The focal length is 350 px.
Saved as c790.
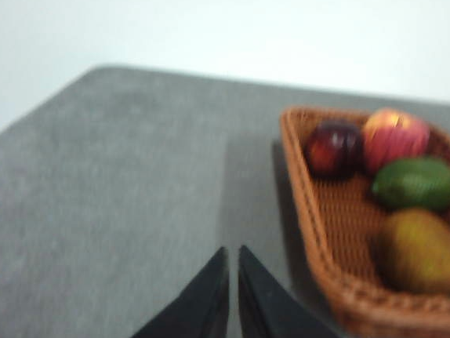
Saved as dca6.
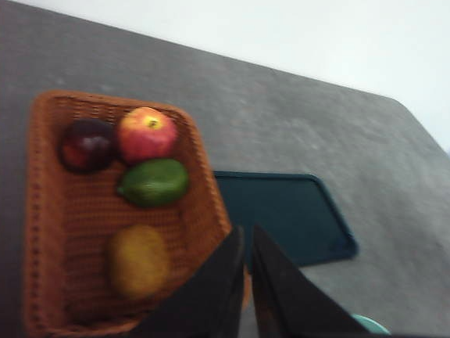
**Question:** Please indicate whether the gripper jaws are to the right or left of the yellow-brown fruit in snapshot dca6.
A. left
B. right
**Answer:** B

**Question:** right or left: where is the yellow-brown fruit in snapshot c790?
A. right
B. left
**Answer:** A

